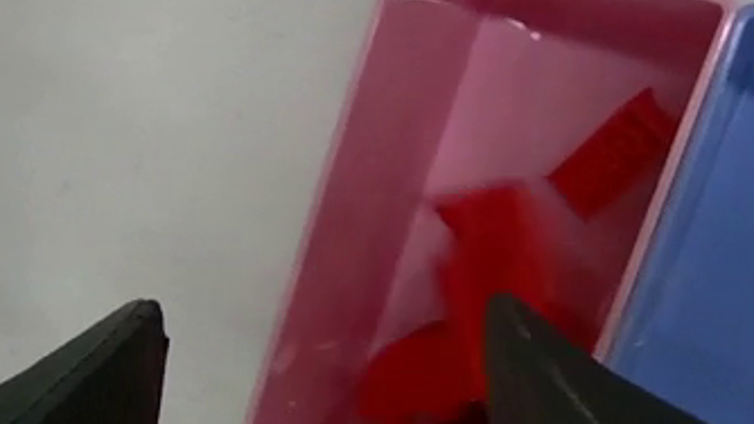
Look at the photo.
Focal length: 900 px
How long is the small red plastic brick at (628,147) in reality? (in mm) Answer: Around 35 millimetres
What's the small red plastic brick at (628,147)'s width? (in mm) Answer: Around 17 millimetres
